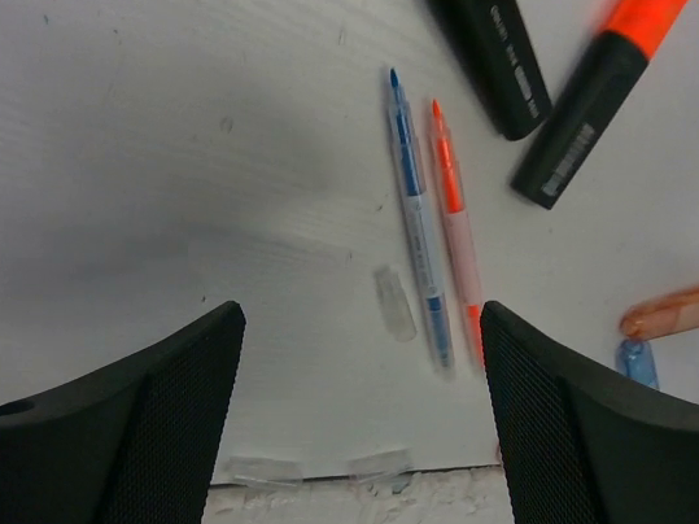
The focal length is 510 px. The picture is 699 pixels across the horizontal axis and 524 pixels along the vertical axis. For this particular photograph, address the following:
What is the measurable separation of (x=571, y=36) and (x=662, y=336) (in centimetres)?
19.8

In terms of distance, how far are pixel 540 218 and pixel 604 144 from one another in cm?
4.7

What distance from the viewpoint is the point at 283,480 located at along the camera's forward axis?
0.230m

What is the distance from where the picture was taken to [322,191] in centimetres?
18.2

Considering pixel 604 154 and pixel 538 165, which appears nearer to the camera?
pixel 538 165

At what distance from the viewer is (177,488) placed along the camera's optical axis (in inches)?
4.02

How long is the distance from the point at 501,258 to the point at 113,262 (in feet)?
0.521

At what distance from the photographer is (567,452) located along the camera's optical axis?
3.19 inches

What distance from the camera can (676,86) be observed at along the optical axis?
0.757 feet

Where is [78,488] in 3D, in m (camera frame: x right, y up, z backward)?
(-0.036, -0.030, -0.069)

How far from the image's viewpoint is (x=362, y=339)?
21.6cm

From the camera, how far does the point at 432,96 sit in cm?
18.4

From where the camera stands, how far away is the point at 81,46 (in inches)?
5.47

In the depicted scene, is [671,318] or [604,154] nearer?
[604,154]

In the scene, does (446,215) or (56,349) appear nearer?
(56,349)

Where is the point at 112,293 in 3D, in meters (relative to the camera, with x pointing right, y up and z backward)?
(-0.077, -0.010, -0.169)

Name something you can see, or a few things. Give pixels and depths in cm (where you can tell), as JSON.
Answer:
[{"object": "orange pen", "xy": [455, 228], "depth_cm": 20.6}, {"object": "clear pen cap", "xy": [397, 304]}, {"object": "blue pen", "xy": [414, 214], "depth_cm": 19.4}]

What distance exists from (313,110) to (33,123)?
0.080 meters
